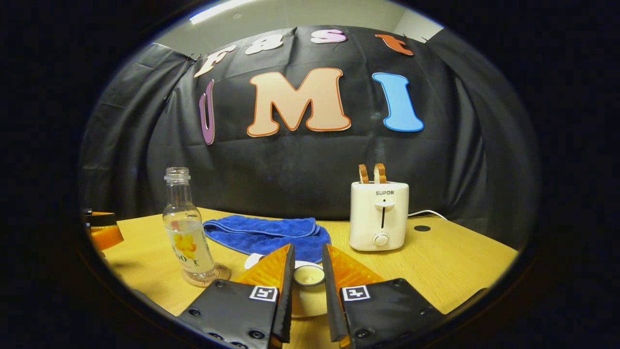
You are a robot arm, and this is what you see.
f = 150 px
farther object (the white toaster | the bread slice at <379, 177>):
the bread slice
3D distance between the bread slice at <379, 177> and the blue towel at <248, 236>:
39.2 centimeters
